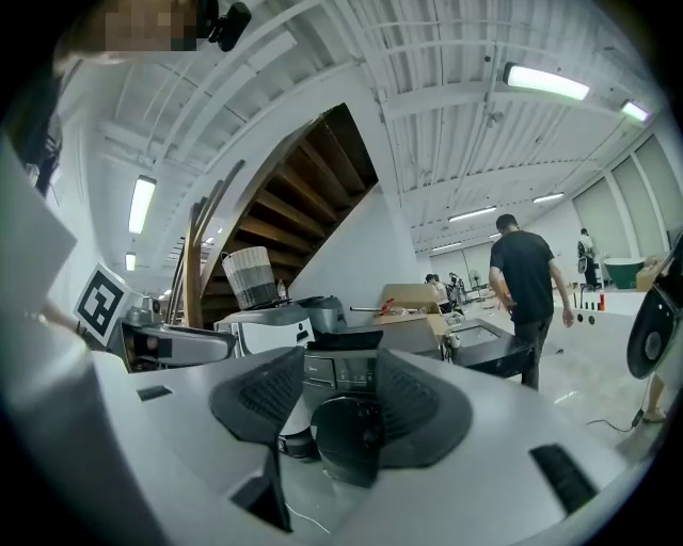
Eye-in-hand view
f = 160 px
distance from camera to point (x=332, y=402): 2 ft
distance from camera to the control panel at (x=339, y=370): 2 ft
distance from camera to point (x=268, y=340): 3 ft
distance from camera to point (x=355, y=380): 2 ft
